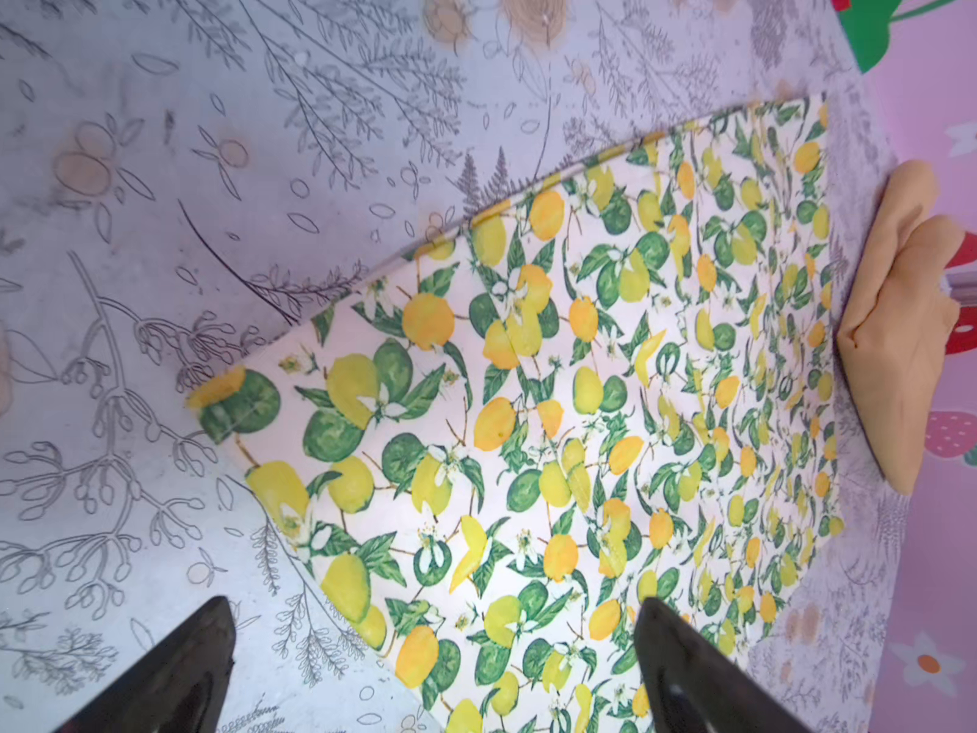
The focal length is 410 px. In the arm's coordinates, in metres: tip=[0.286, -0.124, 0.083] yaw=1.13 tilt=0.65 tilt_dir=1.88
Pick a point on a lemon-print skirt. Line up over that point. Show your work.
Lemon-print skirt: pixel (537, 438)
Where the gripper would land: (345, 523)
Offset right in the picture: about 0.099 m
Offset up in the picture: about 0.020 m
Picture right, in the arm's axes = (cos(yaw), sin(yaw)) = (cos(1.13), sin(1.13)) = (0.427, 0.904)
Picture up, in the arm's axes = (-sin(yaw), cos(yaw)) = (-0.904, 0.427)
Move = offset right * picture right + offset up * picture up = 0.099 * (0.427, 0.904) + 0.020 * (-0.904, 0.427) = (0.024, 0.098) m
New position = tip + move = (0.286, -0.124) + (0.024, 0.098) = (0.310, -0.026) m
Length of the move = sqrt(0.024^2 + 0.098^2) = 0.101 m
Lined up already (within 0.02 m)? 0.101 >= 0.02, so no
